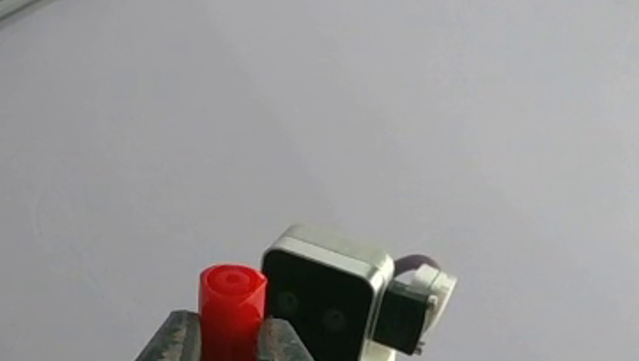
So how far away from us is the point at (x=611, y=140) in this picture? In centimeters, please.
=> 81.2 centimeters
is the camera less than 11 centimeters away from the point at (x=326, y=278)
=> no
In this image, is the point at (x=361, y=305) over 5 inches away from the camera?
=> yes
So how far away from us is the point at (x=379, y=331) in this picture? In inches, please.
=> 10.5 inches
